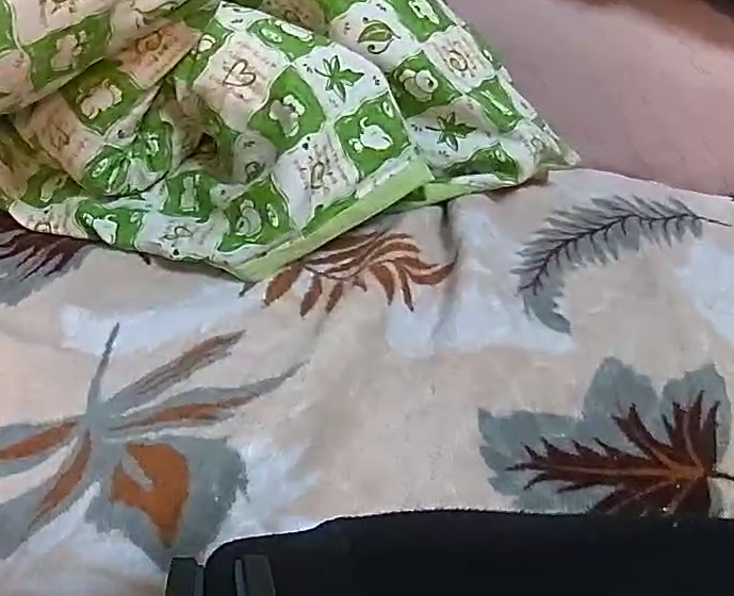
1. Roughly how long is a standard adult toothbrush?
About 19 cm
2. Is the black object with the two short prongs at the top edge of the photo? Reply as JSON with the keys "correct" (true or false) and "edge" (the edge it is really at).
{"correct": false, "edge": "bottom"}
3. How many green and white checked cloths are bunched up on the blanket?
There is one green and white checked cloth.
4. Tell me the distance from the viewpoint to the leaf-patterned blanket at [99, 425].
approximately 24.7 centimeters
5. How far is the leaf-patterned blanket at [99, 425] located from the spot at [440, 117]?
approximately 27.4 centimeters
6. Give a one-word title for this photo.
Bedding
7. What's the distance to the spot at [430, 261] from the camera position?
approximately 34.9 centimeters
